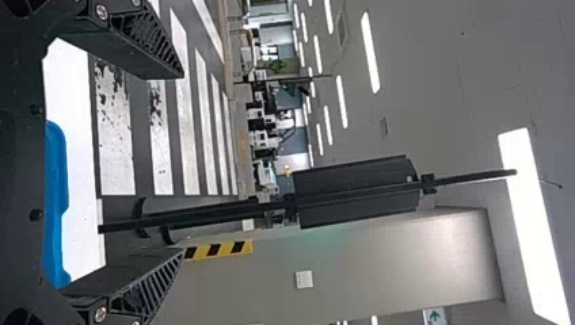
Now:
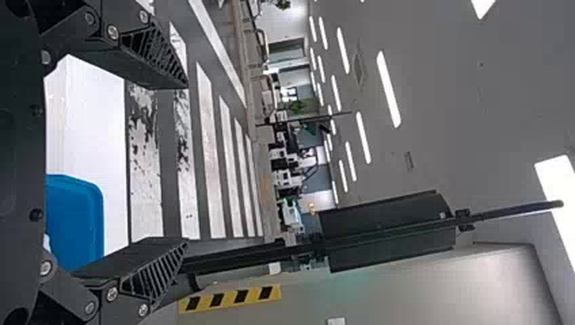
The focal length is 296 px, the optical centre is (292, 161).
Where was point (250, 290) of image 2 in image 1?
[222, 244]
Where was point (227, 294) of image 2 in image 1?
[200, 247]
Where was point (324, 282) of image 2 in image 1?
[295, 238]
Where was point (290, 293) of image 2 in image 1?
[262, 248]
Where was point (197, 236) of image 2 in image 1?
[170, 192]
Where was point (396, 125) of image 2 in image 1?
[375, 91]
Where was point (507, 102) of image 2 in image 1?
[482, 73]
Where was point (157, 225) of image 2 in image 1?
[128, 180]
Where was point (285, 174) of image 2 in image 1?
[262, 134]
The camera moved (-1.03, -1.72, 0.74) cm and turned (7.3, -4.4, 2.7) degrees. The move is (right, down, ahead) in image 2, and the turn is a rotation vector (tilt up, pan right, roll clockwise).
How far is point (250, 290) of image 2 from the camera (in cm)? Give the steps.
In image 1: (222, 244)
Lens distortion: small
Without the rotation = (222, 244) rotated by (-7.3, 4.4, -2.7) degrees = (248, 288)
Disparity in x = 248 - 250 = -2 px, too small to triangulate
Depth by eye ≈ 220.9 cm
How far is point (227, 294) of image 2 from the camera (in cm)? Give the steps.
In image 1: (200, 247)
Lens distortion: small
Without the rotation = (200, 247) rotated by (-7.3, 4.4, -2.7) degrees = (226, 291)
Disparity in y = 291 - 294 = -3 px, too small to triangulate
Depth by eye ≈ 223.0 cm
